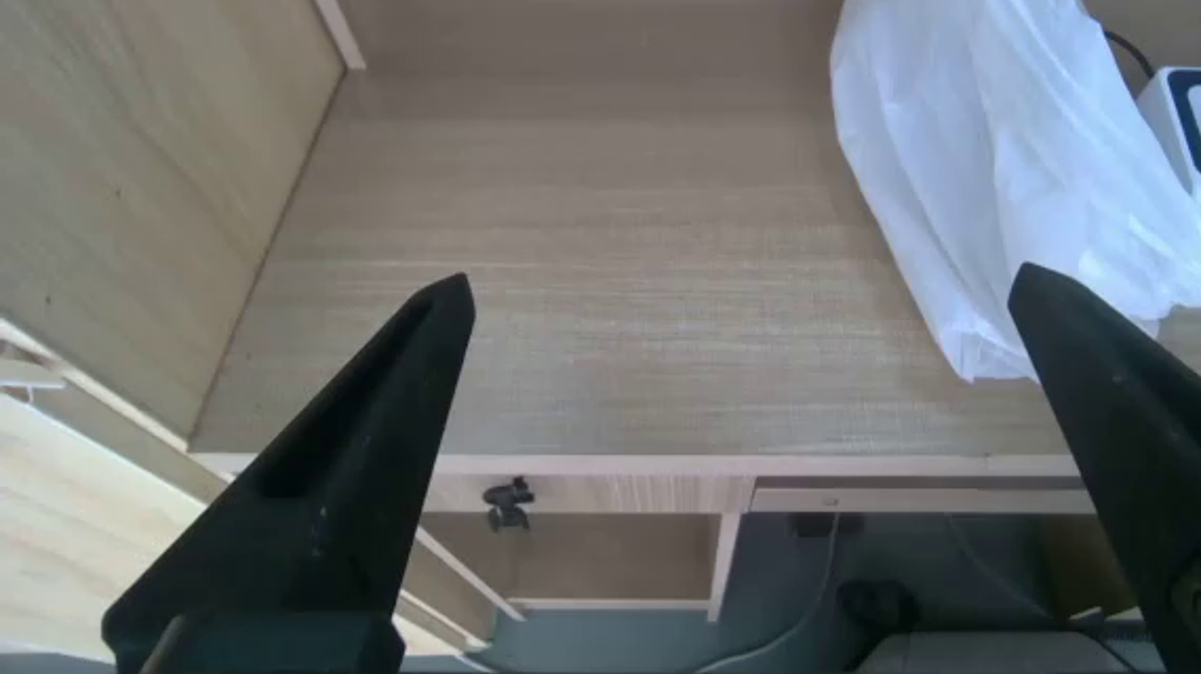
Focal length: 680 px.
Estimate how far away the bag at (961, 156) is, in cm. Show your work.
Real span ≈ 14.0 cm
Edges: (866, 203), (1121, 80)
Apparent span = √((1121 - 866)² + (203 - 80)²) = 283 px
Distance from the camera = focal length × real span / apparent span = 680 × 14.0 / 283 = 33.6 cm
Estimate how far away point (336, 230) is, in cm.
43.8
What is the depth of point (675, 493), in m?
0.42
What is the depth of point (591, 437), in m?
0.36
